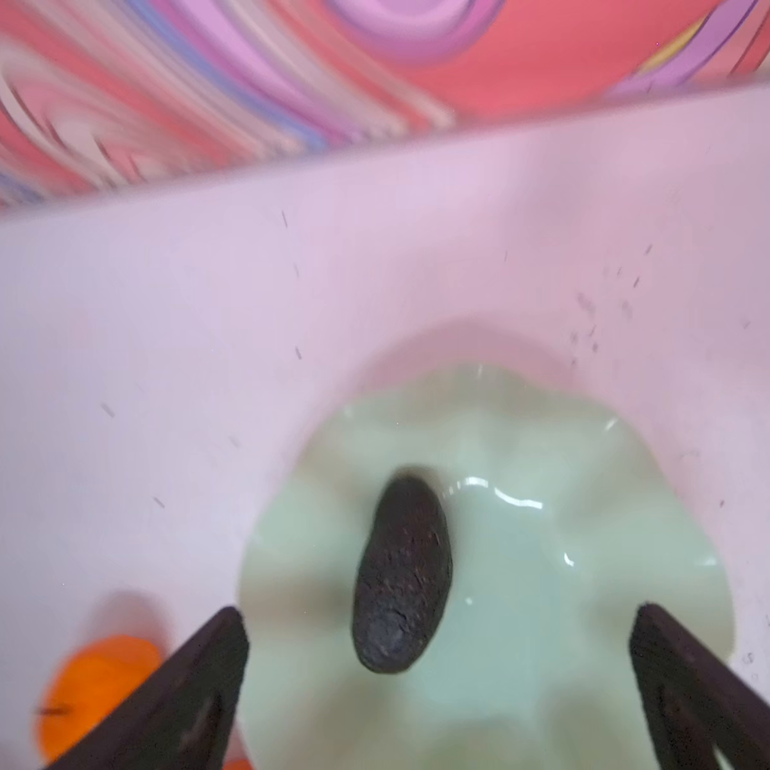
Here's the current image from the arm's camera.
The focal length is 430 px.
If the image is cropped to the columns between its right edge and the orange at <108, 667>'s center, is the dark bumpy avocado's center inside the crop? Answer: Yes
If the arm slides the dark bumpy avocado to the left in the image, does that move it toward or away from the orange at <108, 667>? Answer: Toward
